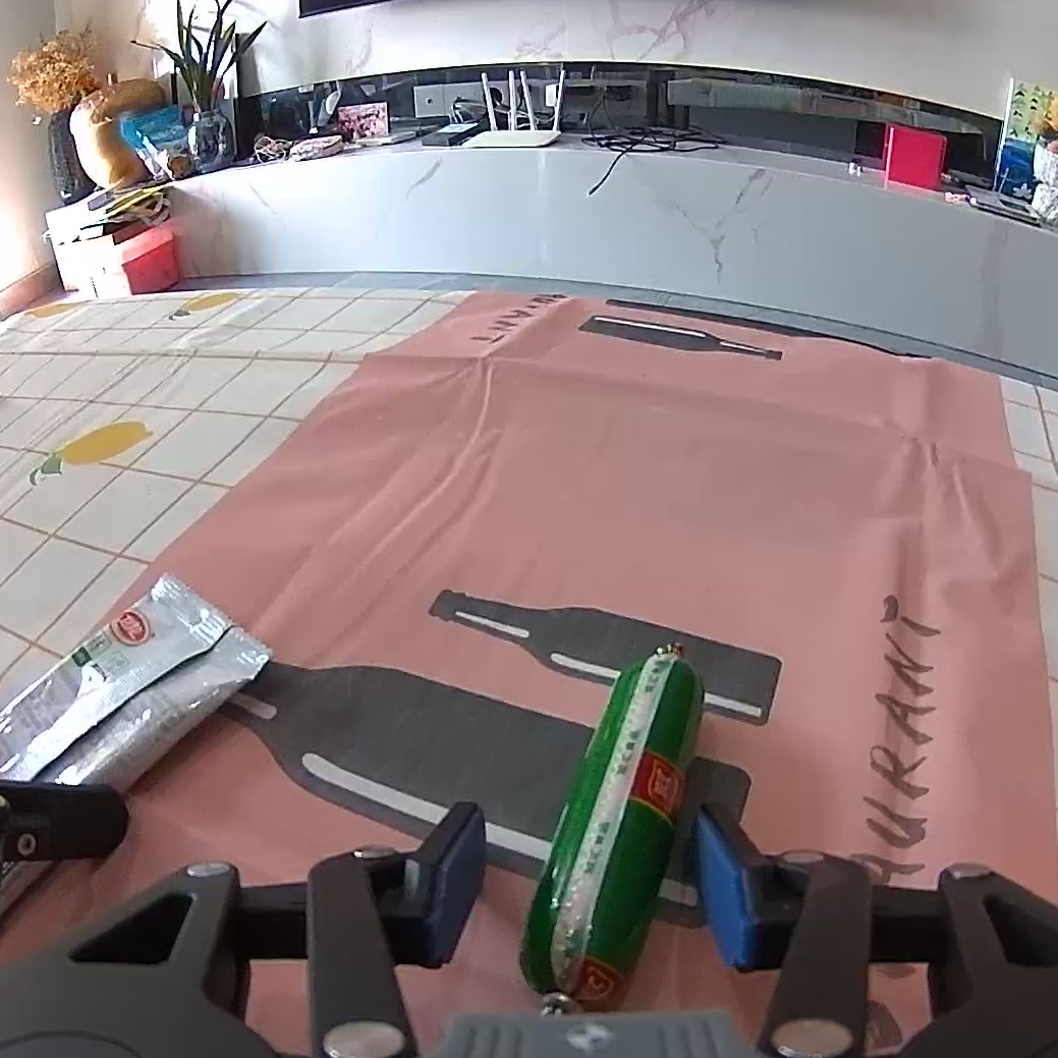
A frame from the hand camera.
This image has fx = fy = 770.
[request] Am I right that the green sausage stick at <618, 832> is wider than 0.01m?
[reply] Yep
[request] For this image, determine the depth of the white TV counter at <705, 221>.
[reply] 1.355m
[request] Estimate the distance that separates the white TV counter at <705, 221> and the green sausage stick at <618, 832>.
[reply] 1.518m
